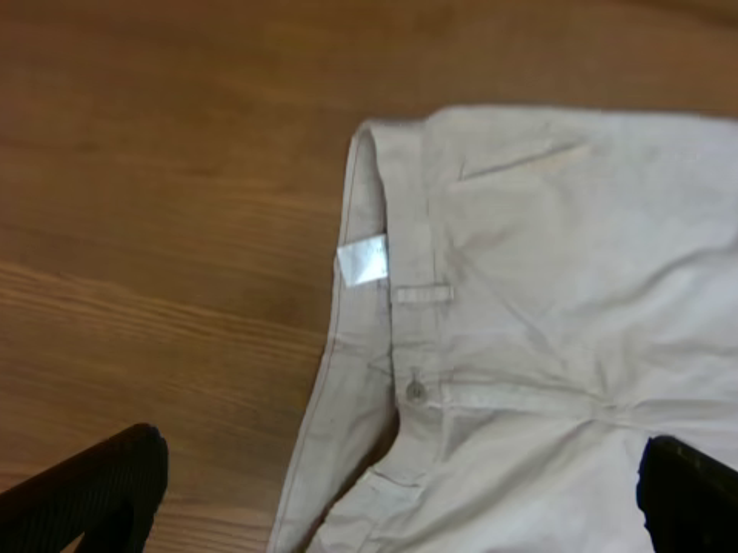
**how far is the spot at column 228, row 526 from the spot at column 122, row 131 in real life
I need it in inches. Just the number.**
14.4

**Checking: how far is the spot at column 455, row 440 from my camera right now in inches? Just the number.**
17.2

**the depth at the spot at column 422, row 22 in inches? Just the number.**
18.6

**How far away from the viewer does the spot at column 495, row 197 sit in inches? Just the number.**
17.9

